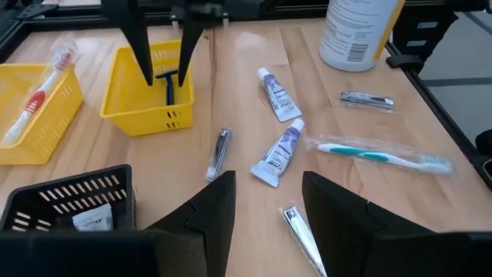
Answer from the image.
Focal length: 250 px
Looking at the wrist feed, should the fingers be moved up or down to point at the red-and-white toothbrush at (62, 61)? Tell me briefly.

The answer is up.

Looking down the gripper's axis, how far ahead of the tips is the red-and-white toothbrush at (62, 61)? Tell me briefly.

26.0 cm from the fingertips.

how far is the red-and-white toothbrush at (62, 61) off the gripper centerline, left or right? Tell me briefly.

Roughly 26.8 cm left.

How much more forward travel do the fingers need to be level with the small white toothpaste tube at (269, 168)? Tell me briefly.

Roughly 17.4 cm.

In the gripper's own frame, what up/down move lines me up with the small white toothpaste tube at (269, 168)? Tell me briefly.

Move the gripper 7.9 cm down.

